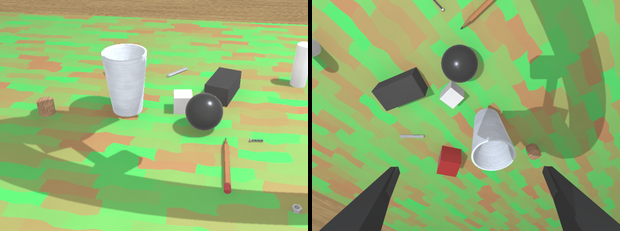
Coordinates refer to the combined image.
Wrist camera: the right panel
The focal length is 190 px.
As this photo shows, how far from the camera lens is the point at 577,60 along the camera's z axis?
325 millimetres

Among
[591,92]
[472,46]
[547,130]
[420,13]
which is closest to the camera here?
[420,13]

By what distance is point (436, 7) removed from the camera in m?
0.279

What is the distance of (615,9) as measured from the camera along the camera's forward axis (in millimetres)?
283

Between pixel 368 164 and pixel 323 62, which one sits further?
pixel 368 164

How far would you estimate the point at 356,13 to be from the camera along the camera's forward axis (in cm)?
28.2

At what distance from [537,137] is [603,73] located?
6.69 inches

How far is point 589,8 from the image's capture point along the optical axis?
0.282 meters

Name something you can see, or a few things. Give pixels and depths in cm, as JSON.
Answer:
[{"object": "cube", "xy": [449, 161], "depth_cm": 39.9}, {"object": "box", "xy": [400, 89], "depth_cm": 31.4}, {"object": "cup", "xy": [491, 150], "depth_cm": 35.6}, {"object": "bolt", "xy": [439, 5], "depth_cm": 27.5}, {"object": "ball", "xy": [459, 63], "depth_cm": 27.0}, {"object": "cylinder", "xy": [533, 151], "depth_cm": 41.2}]

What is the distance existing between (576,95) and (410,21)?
31.6 cm

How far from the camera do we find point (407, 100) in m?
0.325

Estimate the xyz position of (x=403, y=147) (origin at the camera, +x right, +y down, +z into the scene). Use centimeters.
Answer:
(-14.0, 7.3, 43.4)

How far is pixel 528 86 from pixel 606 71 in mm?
134

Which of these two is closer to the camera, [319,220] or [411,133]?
[411,133]

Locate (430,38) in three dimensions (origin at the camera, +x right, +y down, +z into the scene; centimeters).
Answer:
(-5.5, -12.0, 30.3)

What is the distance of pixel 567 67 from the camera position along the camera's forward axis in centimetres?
33.2

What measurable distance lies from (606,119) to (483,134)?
0.277 m

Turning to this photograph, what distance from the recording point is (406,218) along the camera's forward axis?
0.605 meters
